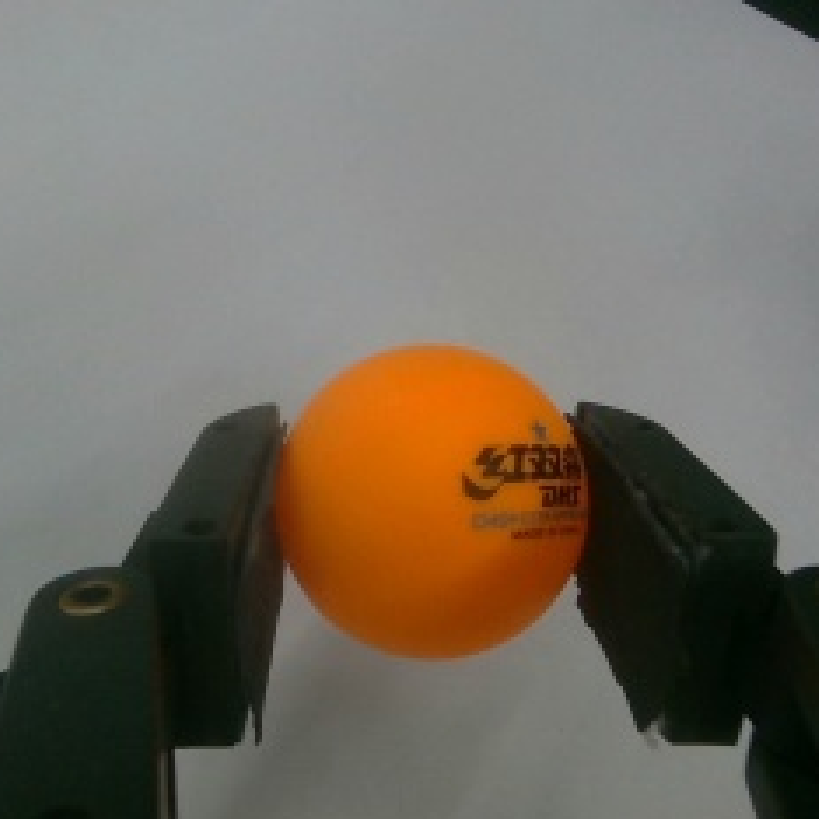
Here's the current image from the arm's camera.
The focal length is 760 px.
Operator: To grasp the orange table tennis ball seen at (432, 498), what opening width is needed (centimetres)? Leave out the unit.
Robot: 3.2
